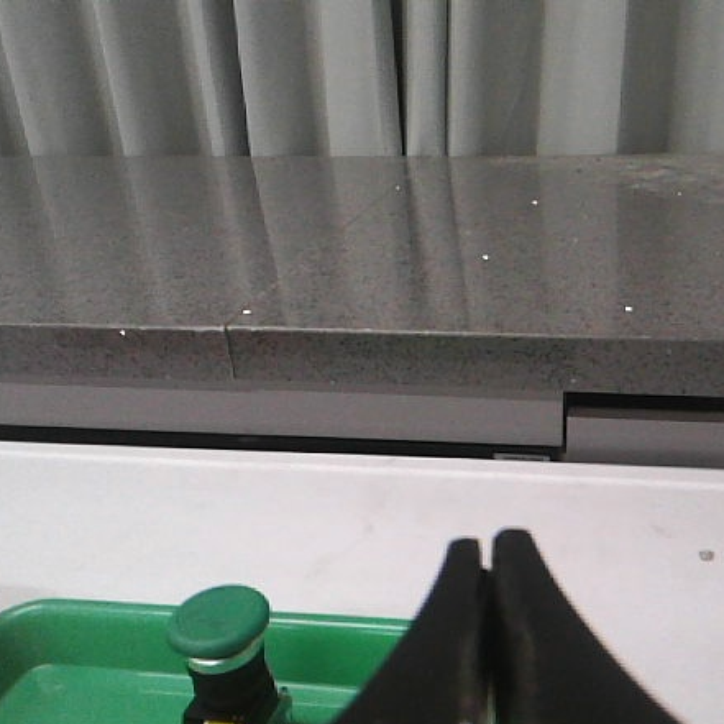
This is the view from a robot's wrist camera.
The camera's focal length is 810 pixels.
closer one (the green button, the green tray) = green button
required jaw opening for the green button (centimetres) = 3.7
